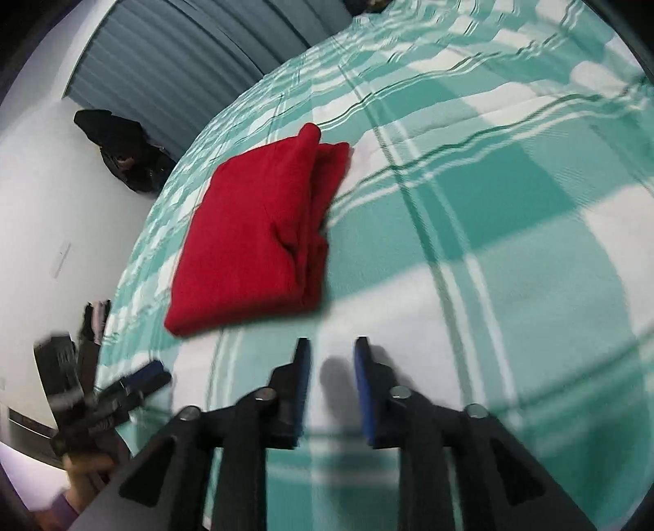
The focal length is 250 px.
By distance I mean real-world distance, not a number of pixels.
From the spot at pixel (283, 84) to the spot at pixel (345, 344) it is 82.3 cm.
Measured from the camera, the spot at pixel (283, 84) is 61.1 cm away.
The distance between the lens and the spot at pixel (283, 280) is 15.5 cm.
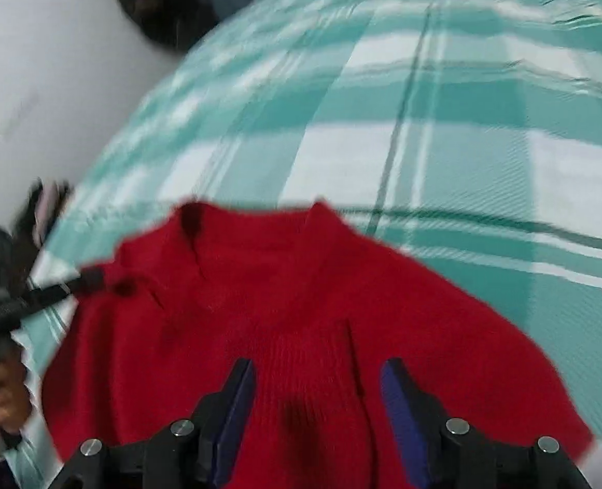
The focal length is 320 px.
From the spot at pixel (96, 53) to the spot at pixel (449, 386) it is 247.9 cm.
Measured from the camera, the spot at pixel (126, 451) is 6.4 cm away.
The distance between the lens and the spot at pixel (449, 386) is 11.1 cm.
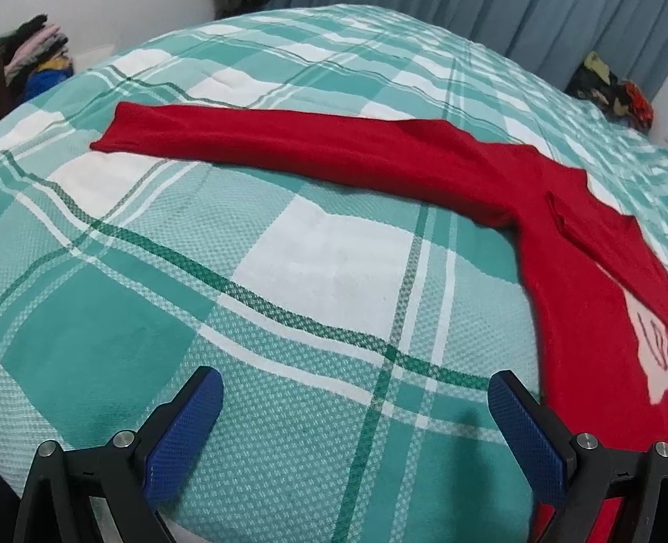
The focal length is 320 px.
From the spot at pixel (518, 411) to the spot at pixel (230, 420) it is 9.2 cm.
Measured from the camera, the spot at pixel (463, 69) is 52.9 cm away.
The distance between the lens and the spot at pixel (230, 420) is 9.4 cm.
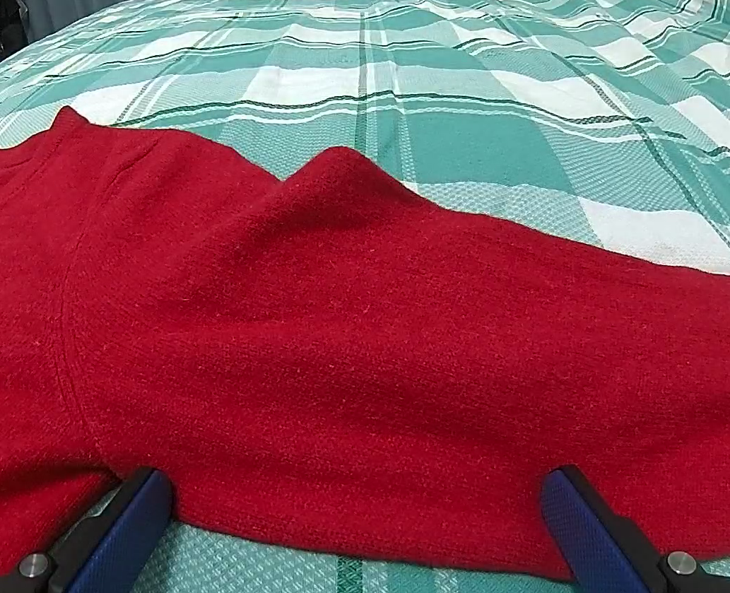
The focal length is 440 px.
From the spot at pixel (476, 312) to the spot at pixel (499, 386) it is 2.5 cm.
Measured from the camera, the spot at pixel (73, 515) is 8.2 cm away.
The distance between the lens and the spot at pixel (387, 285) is 12.1 cm.
